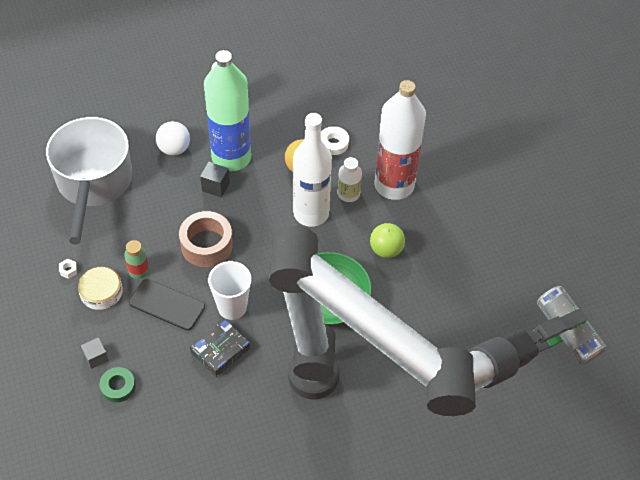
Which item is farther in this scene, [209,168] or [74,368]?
[209,168]

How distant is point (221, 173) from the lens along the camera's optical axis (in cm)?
219.2

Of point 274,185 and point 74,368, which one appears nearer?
point 74,368

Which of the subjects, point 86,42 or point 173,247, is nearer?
point 173,247

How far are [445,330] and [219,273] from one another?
1.515 ft

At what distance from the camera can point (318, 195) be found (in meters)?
2.10

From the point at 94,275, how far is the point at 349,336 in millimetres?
524

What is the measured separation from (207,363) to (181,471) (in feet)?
0.69

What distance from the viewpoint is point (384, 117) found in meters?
2.05

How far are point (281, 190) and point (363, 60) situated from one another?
433 mm

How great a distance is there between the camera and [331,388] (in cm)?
194.5

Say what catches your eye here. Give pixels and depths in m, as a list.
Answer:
- pot (89, 159): 2.268 m

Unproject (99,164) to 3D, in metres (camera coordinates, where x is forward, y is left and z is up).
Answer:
(2.261, 0.484, 0.166)

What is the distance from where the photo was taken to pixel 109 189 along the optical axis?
2175mm

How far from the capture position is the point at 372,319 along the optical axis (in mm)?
1586

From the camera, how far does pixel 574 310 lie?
1.76 metres

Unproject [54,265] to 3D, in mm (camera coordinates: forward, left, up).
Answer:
(2116, 545, -52)

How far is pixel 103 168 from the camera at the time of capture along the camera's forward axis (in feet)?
7.40
